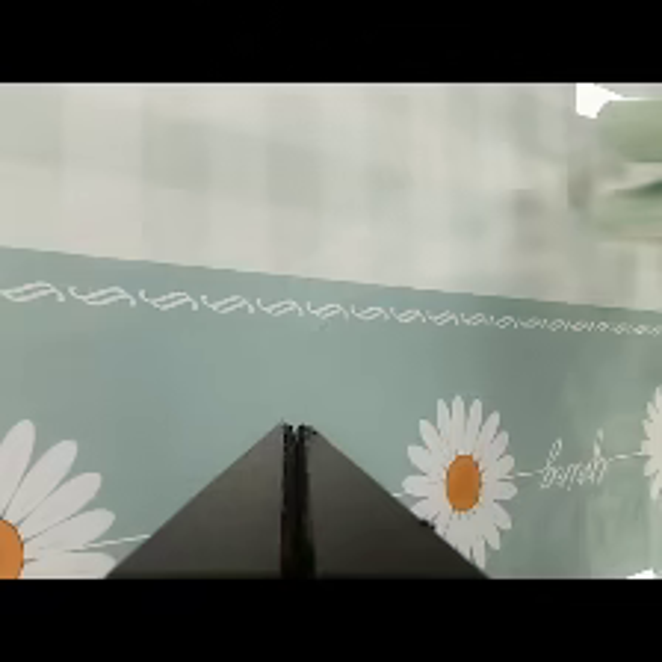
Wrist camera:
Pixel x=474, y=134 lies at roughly 21.0 inches from the camera.
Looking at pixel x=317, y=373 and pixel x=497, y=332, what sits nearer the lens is pixel x=317, y=373.
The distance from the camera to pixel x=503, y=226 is 21.6 inches.
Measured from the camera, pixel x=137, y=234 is 13.9 inches away.
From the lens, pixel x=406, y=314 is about 18.5 inches away.
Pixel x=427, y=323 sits 19.0 inches from the camera.
